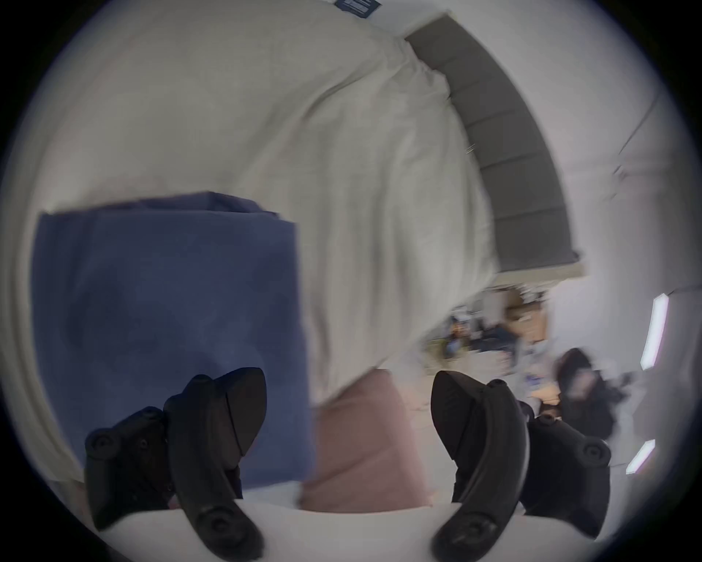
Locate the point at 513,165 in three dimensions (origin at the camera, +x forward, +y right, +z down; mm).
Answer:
(414, 470, -338)

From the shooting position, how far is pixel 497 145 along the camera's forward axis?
42.8 cm

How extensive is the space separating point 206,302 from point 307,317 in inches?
3.38

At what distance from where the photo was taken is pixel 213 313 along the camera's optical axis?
126 mm

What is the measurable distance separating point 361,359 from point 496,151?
0.672 metres

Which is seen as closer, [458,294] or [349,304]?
[349,304]

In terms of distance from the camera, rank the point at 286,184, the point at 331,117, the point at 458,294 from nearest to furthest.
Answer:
the point at 286,184, the point at 331,117, the point at 458,294

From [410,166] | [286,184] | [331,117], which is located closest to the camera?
[286,184]

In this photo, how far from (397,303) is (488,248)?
420 mm

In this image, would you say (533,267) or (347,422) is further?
(533,267)

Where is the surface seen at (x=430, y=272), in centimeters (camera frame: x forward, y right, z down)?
(33.1, 13.2, -1.6)

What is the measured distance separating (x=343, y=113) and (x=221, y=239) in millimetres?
212

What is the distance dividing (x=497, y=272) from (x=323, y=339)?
23.90 inches

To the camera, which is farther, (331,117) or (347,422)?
(347,422)

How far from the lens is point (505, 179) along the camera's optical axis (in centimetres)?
44.6

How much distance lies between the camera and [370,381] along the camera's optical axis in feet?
0.861

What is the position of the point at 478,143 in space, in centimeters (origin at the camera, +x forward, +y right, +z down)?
(46.7, 39.2, -42.7)

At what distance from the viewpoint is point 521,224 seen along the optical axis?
45.0cm

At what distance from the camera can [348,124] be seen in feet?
0.693

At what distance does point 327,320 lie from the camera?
190 millimetres

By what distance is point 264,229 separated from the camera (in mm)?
152

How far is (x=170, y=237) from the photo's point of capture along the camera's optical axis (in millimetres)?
106

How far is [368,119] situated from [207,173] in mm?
232
